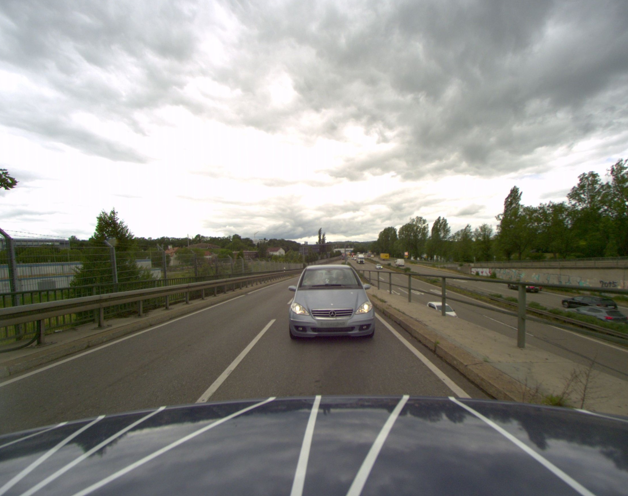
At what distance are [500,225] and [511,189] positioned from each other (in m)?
14.9

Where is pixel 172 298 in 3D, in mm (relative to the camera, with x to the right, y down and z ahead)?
(-4938, 1779, 8986)

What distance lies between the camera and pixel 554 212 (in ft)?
151

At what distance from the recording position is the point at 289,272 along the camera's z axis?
118 feet

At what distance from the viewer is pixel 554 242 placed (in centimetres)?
4525

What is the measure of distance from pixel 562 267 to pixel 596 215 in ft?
50.5

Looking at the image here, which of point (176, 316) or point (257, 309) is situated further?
point (257, 309)

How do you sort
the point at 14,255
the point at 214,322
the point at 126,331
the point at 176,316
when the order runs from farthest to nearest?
the point at 176,316 → the point at 214,322 → the point at 126,331 → the point at 14,255

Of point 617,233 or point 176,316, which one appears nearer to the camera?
point 176,316

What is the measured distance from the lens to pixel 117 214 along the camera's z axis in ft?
37.6

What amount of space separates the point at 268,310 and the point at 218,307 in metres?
2.57

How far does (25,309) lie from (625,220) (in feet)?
208

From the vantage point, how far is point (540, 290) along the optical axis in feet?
112

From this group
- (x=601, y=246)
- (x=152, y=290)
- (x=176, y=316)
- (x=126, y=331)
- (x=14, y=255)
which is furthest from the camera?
(x=601, y=246)

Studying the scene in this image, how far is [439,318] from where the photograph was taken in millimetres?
6624

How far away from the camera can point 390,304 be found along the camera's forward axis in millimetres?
9357

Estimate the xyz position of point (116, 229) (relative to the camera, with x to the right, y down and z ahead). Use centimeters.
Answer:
(-836, -77, 1121)

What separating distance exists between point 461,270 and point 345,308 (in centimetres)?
7182

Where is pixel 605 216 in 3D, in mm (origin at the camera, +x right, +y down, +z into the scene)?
(48545, -5204, 42883)

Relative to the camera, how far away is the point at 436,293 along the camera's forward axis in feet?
118

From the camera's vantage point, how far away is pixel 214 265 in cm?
1497

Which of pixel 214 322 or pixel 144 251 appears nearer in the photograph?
pixel 214 322

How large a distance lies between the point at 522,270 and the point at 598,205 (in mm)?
19216
